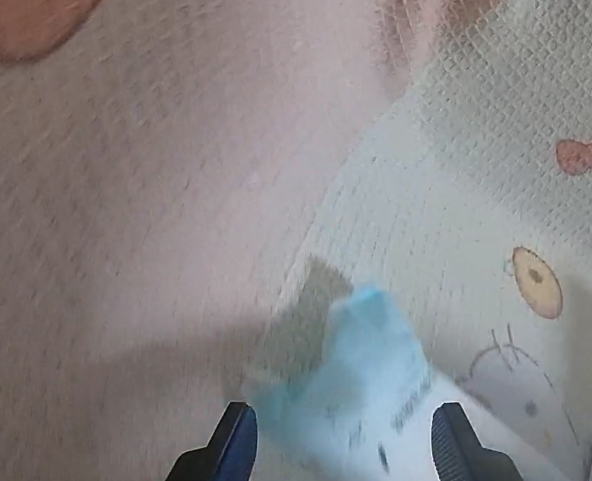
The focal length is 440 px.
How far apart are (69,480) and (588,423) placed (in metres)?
0.310

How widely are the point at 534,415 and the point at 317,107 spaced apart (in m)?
0.233

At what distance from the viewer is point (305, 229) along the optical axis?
25.0cm

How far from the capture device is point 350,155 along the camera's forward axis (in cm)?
29.0

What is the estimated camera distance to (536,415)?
8.90 inches

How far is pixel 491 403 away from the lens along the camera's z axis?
0.223 meters

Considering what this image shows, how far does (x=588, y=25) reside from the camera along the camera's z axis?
0.751 ft

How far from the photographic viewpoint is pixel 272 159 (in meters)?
0.238

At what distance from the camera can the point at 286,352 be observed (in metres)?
0.205

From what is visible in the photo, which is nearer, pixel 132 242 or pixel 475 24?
pixel 132 242

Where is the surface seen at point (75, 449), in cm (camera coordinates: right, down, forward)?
(-8.7, 7.5, 13.8)

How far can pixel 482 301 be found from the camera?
268 mm

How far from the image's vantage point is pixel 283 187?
24.6 cm

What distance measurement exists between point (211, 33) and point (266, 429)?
0.173 m

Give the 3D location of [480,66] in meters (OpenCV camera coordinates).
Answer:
(0.131, -0.134, 0.287)

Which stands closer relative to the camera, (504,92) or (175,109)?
(175,109)

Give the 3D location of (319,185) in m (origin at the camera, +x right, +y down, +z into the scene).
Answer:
(0.014, -0.034, 0.267)

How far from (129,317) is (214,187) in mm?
73

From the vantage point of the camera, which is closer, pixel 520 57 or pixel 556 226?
pixel 520 57

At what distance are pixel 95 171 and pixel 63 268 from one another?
0.035 m

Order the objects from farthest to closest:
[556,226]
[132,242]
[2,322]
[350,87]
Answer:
[556,226]
[350,87]
[132,242]
[2,322]

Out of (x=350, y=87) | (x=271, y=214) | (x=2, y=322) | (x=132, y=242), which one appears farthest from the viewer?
(x=350, y=87)

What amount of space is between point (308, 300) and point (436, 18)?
21.6 cm
